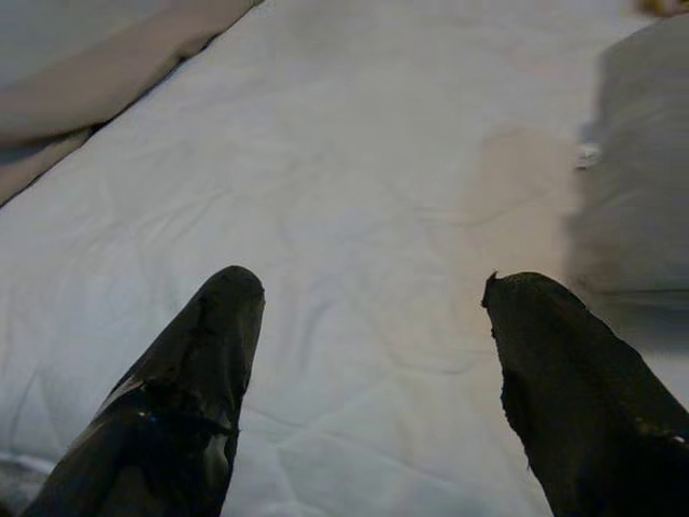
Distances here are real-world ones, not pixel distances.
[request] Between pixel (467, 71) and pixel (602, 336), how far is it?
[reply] Looks like 53.5 cm.
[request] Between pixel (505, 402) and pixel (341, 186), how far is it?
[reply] Looks like 31.5 cm.
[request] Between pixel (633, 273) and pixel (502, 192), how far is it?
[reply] Looks like 16.8 cm.
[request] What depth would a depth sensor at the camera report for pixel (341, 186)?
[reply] Approximately 39.1 cm.
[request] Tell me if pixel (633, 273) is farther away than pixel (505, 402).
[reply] Yes
